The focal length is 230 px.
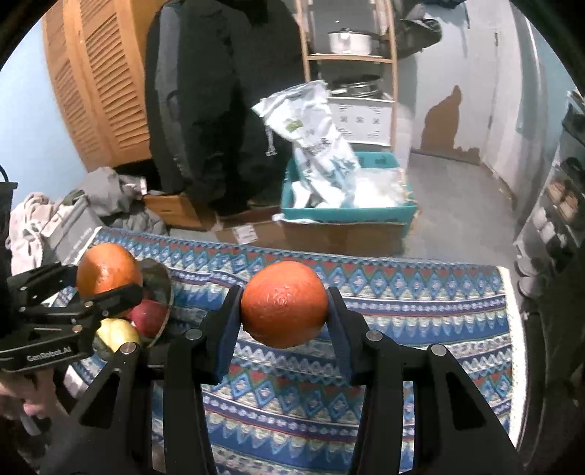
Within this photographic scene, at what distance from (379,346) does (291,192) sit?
1.948ft

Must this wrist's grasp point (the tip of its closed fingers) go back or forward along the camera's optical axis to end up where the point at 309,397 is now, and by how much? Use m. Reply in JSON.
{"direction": "forward", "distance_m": 0.125}

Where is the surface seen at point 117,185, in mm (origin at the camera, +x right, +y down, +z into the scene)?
(-719, -223, 767)

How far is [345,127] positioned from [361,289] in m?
0.542

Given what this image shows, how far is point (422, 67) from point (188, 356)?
1647 mm

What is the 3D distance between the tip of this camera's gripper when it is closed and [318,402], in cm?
23.1

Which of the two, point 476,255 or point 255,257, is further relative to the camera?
point 476,255

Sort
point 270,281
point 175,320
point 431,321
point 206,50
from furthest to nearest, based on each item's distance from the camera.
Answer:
point 206,50, point 175,320, point 431,321, point 270,281

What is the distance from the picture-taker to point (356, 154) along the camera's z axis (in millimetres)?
665

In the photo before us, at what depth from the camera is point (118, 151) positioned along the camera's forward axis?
76.1 cm

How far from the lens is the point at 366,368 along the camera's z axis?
6.0 centimetres

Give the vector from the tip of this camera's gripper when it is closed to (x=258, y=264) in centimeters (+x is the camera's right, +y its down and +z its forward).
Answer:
(-4.5, 1.4, 27.5)

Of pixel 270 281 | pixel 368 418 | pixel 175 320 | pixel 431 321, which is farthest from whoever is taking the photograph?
pixel 175 320

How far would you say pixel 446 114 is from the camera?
3.503 feet

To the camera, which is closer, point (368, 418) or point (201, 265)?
point (368, 418)

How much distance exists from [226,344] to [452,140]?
1.822m

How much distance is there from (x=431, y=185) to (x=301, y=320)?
1.353 m

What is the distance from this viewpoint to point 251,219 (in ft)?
2.785

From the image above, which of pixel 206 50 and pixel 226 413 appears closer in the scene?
pixel 226 413

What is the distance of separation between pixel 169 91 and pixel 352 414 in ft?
2.652

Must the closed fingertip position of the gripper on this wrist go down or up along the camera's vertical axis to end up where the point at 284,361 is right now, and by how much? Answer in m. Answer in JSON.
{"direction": "down", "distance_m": 0.148}

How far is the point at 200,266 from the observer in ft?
1.420

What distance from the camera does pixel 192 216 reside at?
95.9 centimetres

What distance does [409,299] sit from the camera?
1.057 ft

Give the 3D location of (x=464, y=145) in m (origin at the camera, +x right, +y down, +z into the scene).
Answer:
(1.343, -0.670, 1.164)

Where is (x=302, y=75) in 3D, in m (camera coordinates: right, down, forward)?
(0.062, -0.516, 0.586)

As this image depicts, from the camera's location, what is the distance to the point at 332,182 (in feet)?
1.887
